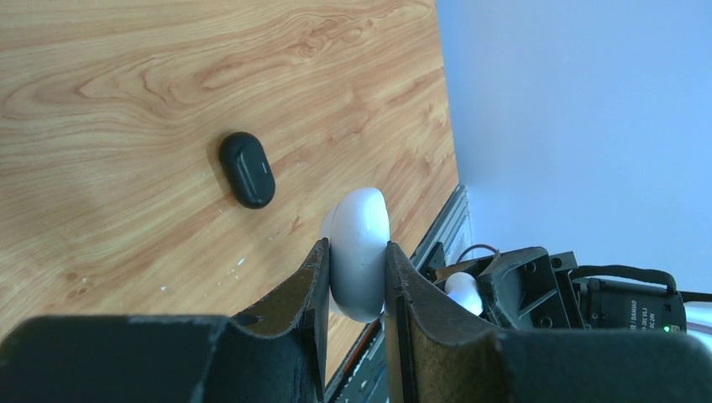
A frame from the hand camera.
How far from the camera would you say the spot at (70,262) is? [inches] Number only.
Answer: 8.4
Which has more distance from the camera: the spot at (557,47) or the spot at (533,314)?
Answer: spot at (557,47)
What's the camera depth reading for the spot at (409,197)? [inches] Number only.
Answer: 24.2
